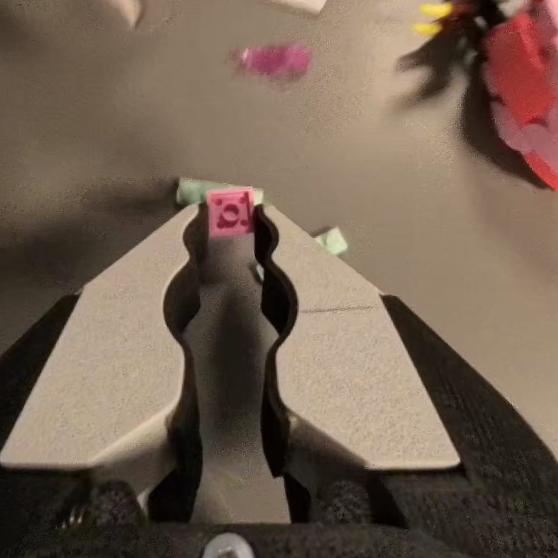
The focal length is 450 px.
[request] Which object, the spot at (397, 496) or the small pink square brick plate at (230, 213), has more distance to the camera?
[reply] small pink square brick plate at (230, 213)
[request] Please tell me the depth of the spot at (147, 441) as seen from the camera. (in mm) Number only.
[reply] 68
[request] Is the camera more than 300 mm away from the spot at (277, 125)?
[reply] No
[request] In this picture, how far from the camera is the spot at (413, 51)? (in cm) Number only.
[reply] 18.0
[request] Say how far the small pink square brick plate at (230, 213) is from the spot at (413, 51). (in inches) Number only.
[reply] 4.1
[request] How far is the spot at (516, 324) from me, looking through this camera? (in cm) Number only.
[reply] 15.7
